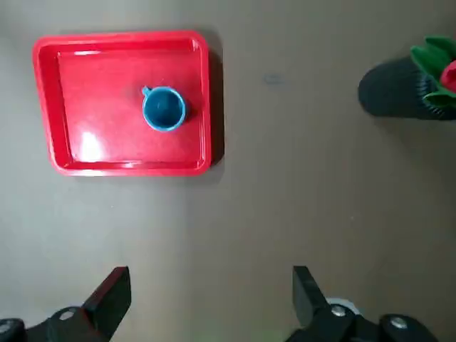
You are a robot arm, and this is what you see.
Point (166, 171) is 3 cm above the table.
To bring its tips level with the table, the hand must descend 41 cm.
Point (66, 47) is 2 cm above the table.
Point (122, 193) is 0 cm above the table.
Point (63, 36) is 3 cm above the table.
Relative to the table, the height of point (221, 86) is 0 cm.
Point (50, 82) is 2 cm above the table.
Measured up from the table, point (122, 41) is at 3 cm.
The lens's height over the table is 55 cm.
